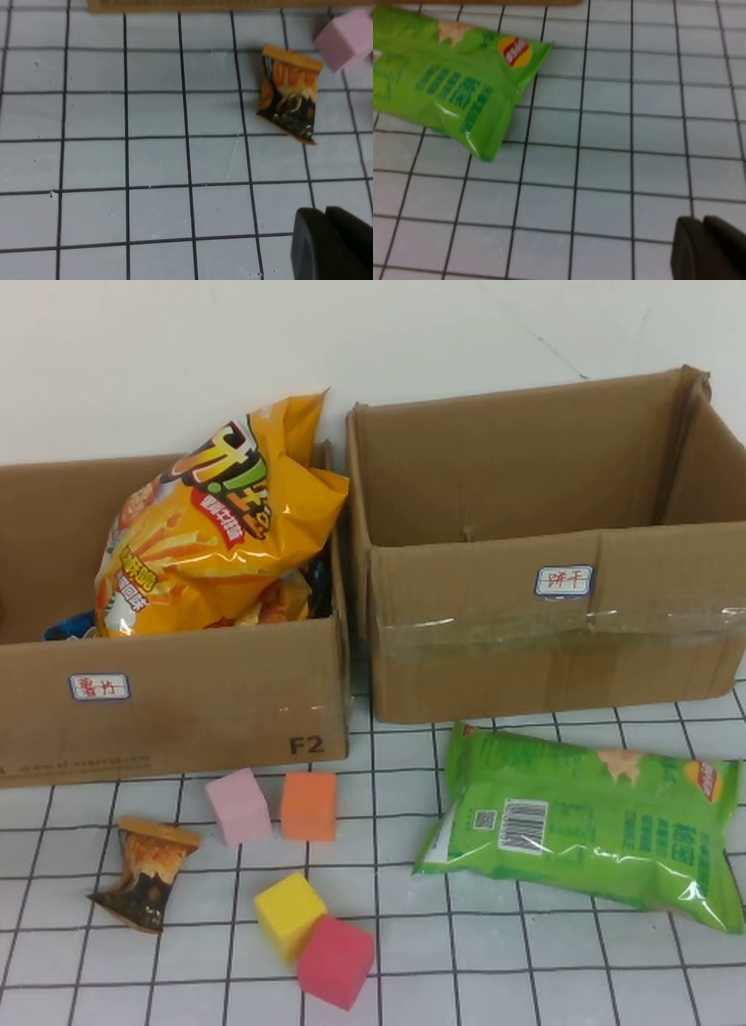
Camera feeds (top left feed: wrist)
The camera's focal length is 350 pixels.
**Next, the distance between the pink cube near (344,36) and the point at (358,211).**
143 mm

**Which is closer to where the photo was taken from, the point at (263,226) or the point at (242,40)?**
the point at (263,226)

**Nearer to camera: the point at (83,254), or the point at (160,110)?**
the point at (83,254)

**Find the distance between the point at (28,13) and the point at (160,110).**
145 mm

**depth from camera for the pink cube near (344,36)**
293 mm

**How far from the camera would you say the point at (28,13) is?**
308 mm

**What is the direct line distance between the point at (263,226) and the point at (332,145)?**
94 mm

